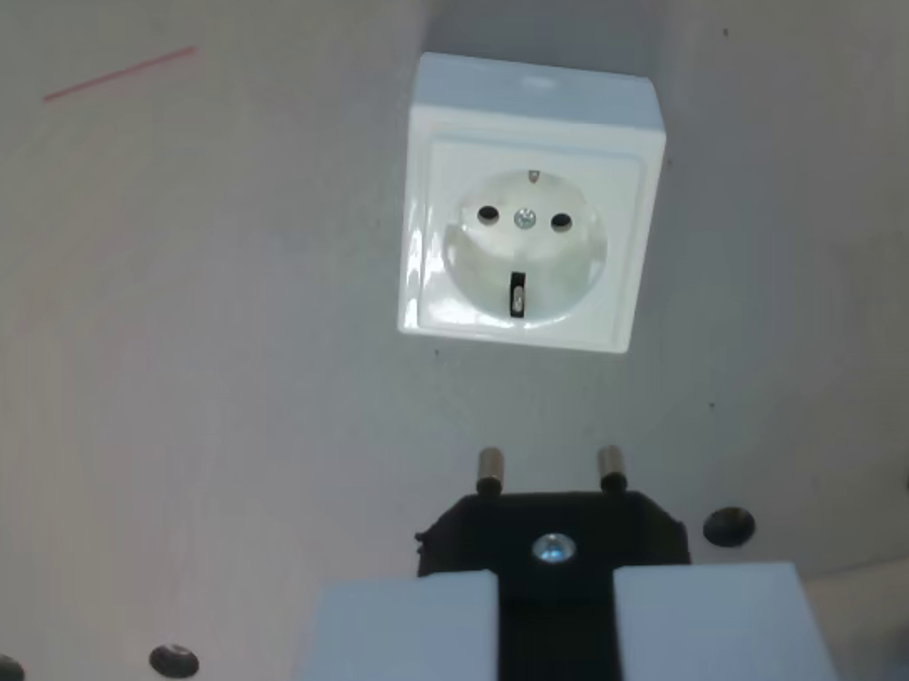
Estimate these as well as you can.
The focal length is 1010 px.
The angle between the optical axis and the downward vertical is 30°.
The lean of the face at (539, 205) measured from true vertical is 71°.
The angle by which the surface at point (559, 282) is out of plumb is 29°.
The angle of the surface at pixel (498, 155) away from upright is 86°.
